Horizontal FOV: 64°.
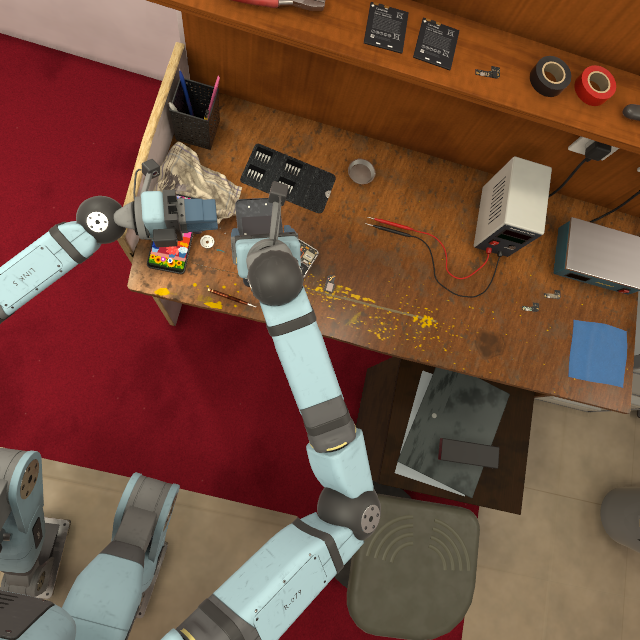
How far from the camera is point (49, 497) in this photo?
1.614 metres

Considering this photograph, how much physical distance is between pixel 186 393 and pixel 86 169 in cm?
90.2

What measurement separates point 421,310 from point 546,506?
3.903ft

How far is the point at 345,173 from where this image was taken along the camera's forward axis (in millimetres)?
1175

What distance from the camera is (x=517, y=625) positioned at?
1.764 metres

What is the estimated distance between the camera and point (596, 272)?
1158mm

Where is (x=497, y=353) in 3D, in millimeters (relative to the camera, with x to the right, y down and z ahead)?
(400, 76, 1142)

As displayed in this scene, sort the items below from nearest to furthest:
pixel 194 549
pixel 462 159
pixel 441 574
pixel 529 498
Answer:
pixel 462 159, pixel 441 574, pixel 194 549, pixel 529 498

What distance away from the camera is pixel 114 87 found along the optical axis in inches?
76.30

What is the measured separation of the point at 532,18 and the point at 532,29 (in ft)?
0.072

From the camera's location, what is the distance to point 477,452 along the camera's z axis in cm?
140.9

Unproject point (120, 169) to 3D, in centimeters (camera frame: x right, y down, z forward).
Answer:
(-73.8, -55.7, 187.4)

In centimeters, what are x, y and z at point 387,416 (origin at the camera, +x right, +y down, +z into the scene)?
(19.4, 27.8, 145.7)

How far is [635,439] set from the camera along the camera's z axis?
1.984m

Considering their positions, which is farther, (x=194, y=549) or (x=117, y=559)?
(x=194, y=549)

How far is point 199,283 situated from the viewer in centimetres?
106.6

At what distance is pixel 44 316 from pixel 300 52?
49.86 inches

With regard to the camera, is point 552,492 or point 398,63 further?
point 552,492

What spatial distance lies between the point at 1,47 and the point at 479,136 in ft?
6.032

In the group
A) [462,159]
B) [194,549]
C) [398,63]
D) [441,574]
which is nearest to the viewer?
[398,63]

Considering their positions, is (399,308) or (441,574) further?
(441,574)

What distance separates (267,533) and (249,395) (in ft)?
1.518

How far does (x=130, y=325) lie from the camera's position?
176.2 cm
